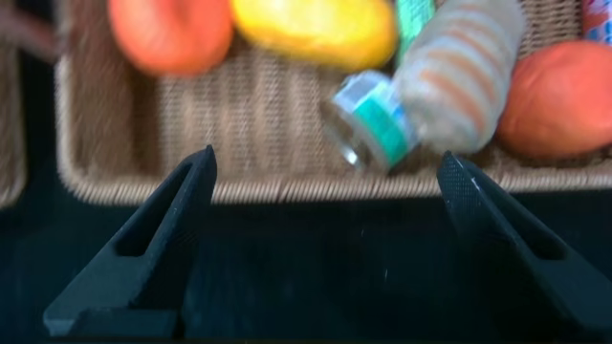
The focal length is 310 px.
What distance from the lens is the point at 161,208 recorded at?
0.306 ft

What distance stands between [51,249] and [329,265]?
0.231 meters

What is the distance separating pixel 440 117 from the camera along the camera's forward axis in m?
0.170

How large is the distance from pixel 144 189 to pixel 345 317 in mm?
179

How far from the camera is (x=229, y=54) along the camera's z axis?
0.813ft

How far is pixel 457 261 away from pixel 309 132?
6.19 inches

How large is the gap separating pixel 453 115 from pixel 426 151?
0.264 feet

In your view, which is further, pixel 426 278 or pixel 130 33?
pixel 426 278

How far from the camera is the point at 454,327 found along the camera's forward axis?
0.247 metres

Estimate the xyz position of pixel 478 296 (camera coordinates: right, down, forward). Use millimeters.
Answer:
(140, 97, 247)

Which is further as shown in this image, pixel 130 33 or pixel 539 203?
pixel 539 203

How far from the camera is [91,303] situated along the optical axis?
65mm

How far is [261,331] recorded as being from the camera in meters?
0.252

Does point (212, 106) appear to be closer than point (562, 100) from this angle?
No

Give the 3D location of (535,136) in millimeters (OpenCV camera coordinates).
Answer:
(143, -24, 191)

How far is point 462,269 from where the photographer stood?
248 millimetres

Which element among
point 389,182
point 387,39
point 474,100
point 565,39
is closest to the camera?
point 474,100

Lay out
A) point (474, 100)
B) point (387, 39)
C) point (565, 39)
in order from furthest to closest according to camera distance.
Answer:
1. point (565, 39)
2. point (387, 39)
3. point (474, 100)

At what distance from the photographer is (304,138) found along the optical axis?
24.7 cm

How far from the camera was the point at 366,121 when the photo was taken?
0.183 m

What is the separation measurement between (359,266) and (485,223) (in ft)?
0.543

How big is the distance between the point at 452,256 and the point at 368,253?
6.7 centimetres

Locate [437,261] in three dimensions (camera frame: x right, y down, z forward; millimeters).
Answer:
(107, 69, 248)
